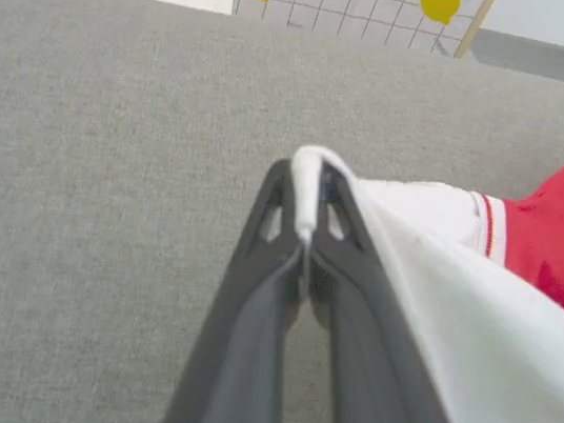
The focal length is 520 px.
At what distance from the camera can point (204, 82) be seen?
323mm

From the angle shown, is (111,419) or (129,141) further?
(129,141)

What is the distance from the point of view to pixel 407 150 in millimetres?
324

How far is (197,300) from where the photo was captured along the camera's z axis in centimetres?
23.0

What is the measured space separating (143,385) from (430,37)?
91.0 cm

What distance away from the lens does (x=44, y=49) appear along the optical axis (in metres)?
0.312

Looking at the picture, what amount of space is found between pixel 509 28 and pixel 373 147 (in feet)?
3.351

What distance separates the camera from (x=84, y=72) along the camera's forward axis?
0.305 m

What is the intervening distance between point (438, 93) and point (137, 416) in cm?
30.6

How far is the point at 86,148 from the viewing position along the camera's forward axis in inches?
10.48

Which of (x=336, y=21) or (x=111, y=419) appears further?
(x=336, y=21)

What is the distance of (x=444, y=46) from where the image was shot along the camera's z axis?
97.2 centimetres

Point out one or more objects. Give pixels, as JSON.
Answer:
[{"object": "white sleeve", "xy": [505, 369]}]

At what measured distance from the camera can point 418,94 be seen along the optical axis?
1.245ft

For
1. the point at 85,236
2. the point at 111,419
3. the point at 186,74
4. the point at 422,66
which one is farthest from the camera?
the point at 422,66

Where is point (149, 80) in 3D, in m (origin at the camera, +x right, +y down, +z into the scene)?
(-0.083, -0.083, 0.313)

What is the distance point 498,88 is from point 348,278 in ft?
1.312

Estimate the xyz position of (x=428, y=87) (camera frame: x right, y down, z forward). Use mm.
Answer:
(114, -97, 388)
